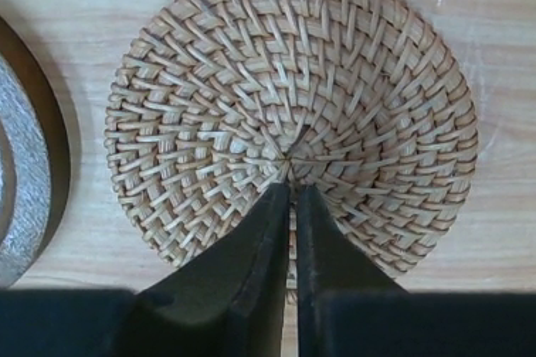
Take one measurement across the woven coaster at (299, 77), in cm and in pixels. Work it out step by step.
Real size ~ 9.8 cm
Edges: (106, 111), (476, 128)
Size in the image = sqrt((476 - 106)**2 + (128 - 111)**2) = 370 px
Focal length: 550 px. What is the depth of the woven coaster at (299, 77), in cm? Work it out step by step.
Distance from the camera = focal length * real size / size in the image = 550 * 9.8 / 370 = 14.6 cm
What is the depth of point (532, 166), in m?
0.154
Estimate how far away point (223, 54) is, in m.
0.141
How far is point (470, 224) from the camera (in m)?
0.161
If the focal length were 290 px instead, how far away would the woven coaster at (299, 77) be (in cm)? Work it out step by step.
Distance from the camera = focal length * real size / size in the image = 290 * 9.8 / 370 = 7.7 cm
